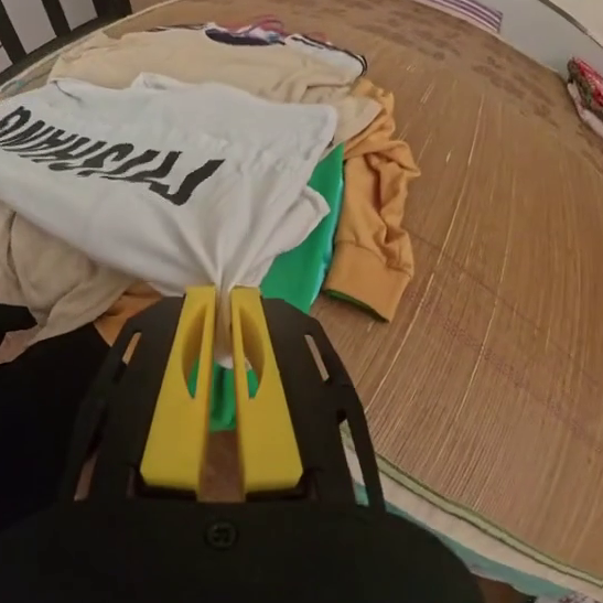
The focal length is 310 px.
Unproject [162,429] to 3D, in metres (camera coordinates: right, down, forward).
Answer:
(-0.031, 0.030, 0.063)

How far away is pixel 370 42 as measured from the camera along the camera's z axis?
76.9cm

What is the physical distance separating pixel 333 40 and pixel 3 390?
1.102 m

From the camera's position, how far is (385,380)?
0.349 meters

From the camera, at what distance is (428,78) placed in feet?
2.307

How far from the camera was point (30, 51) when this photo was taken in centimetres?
151.3

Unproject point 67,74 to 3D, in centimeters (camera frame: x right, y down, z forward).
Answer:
(-45.9, -49.5, 41.8)

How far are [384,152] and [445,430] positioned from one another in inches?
14.86

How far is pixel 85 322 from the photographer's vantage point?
0.949 ft

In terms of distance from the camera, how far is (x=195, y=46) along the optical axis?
1.624 feet

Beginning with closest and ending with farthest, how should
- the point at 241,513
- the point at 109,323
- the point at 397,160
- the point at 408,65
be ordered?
the point at 241,513
the point at 109,323
the point at 397,160
the point at 408,65

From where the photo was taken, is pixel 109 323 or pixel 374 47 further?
pixel 374 47

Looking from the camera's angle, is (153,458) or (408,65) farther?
(408,65)

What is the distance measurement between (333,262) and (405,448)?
22.3 cm

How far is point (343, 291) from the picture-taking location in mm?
349

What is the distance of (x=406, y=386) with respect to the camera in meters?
0.351

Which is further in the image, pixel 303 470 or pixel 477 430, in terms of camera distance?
pixel 477 430

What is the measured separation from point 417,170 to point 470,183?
157mm

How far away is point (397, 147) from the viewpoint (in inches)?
17.22

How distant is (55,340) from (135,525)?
1.134 feet

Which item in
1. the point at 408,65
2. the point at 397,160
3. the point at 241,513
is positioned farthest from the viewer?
the point at 408,65

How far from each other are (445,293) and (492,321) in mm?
83

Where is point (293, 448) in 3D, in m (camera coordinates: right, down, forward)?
(-0.001, 0.033, 0.067)
